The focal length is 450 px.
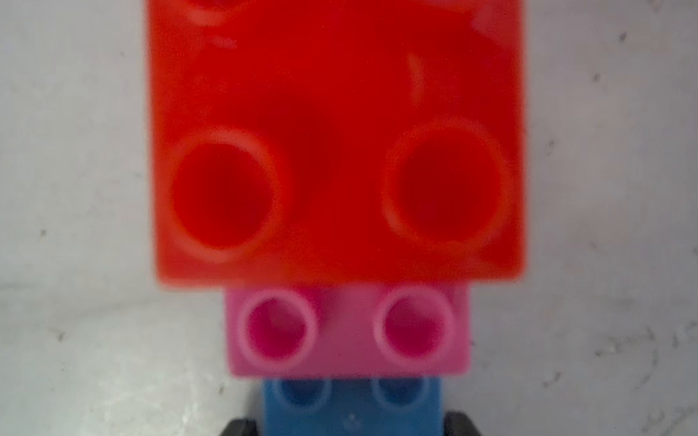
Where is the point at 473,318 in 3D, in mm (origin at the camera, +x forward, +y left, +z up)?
(99, -27, -20)

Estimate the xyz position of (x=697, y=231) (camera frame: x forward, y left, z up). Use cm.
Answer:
(9.7, -7.4, -0.2)

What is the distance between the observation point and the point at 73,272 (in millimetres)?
98

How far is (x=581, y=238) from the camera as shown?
9.7 cm

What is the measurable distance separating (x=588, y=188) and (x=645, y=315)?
0.094 ft

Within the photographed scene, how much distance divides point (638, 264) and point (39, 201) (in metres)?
0.129

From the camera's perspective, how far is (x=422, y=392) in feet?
0.257

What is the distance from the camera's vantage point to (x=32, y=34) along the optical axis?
92mm

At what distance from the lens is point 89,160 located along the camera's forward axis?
0.095 m

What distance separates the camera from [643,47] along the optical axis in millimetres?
93

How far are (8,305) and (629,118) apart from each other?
0.139m

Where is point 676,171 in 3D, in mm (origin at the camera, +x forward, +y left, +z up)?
(95, -70, 9)

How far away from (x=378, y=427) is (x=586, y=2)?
0.292 ft

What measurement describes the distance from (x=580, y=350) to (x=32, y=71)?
130 millimetres

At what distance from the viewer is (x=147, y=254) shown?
0.097 metres

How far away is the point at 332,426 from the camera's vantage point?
80 mm

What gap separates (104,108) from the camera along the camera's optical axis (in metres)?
0.093

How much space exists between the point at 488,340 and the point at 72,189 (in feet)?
0.311
